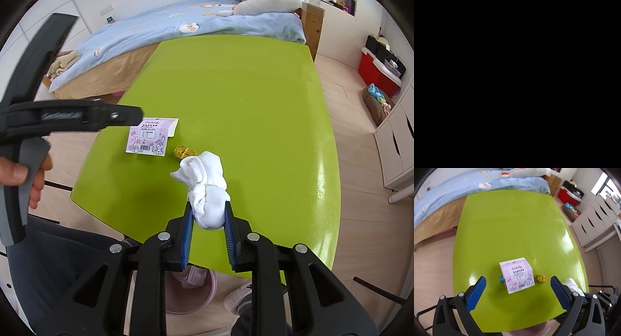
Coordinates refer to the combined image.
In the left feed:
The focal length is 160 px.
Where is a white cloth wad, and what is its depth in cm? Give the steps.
Pixel: (207, 191)
Edge pixels: (188, 201), (225, 180)
Apparent span = √((225 - 188)² + (201 - 180)²) = 43 px
Physical span ≈ 3.5 cm
Distance from the camera = focal length × physical span / apparent span = 160 × 3.5 / 43 = 13.0 cm
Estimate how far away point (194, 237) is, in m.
0.171
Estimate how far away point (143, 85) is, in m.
0.313
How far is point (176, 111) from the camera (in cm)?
25.5
